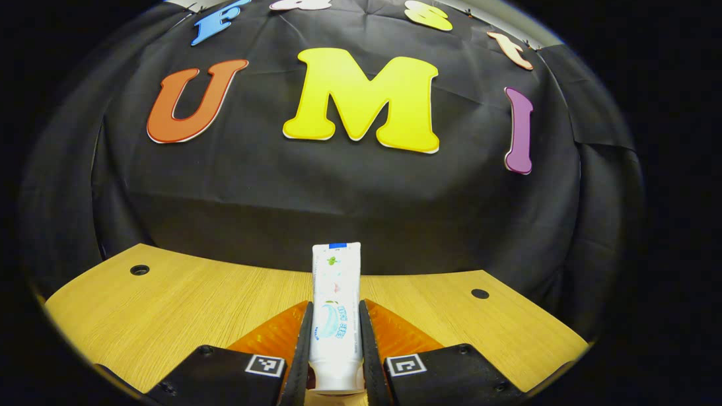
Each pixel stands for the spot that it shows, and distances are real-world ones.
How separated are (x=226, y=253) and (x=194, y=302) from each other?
0.18m

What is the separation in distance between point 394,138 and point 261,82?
13.36 inches

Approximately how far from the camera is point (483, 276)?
1.698ft

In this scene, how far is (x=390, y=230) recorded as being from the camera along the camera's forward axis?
45.5 centimetres

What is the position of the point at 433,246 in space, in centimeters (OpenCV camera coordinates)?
(18.3, 11.9, 49.5)

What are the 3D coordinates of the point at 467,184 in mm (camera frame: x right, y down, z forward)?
(261, -55, 470)

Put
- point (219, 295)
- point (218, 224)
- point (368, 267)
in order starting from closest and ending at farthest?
1. point (219, 295)
2. point (218, 224)
3. point (368, 267)

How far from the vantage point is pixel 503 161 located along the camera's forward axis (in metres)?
0.47

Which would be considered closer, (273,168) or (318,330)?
(318,330)

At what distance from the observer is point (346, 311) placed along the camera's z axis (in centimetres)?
10.5

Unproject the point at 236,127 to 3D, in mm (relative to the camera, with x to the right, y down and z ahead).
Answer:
(-260, -192, 372)

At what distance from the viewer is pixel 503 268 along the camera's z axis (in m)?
0.53

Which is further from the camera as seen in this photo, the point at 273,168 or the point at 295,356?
the point at 273,168

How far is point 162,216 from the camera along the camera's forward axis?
1.120 ft

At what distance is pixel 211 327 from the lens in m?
0.20

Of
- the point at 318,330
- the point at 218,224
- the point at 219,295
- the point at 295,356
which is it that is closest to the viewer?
the point at 295,356

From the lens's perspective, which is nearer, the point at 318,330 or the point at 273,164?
the point at 318,330

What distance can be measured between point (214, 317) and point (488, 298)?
1.860 feet

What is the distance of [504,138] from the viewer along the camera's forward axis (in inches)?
18.19

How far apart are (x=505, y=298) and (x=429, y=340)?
491 mm

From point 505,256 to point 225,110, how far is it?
86.4 cm

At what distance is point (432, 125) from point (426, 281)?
41.9 centimetres

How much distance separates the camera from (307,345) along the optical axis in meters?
0.08
